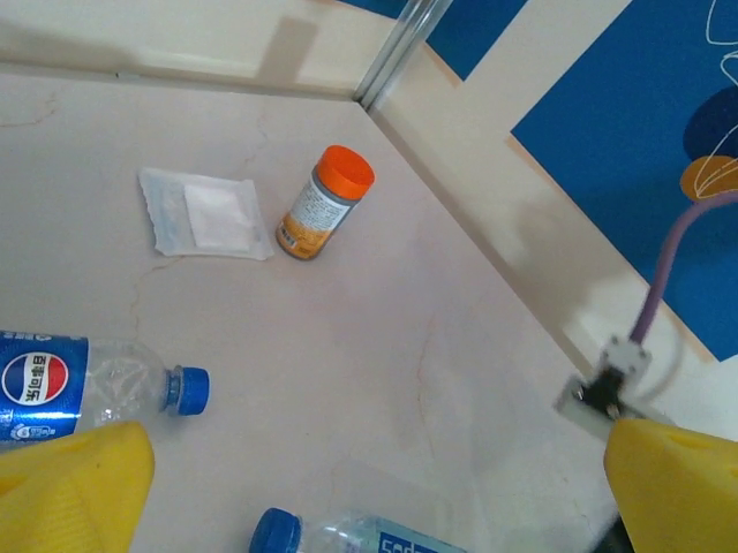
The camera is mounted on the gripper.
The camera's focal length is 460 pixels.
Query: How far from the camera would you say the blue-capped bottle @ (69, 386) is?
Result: 22.9 centimeters
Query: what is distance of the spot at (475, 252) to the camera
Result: 66.0 centimeters
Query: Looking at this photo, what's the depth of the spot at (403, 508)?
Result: 35.1 centimeters
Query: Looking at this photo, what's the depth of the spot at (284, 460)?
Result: 32.3 centimeters
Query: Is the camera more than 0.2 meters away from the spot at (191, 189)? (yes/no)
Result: yes
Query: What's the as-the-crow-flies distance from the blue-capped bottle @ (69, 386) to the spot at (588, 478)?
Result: 50.1 centimeters
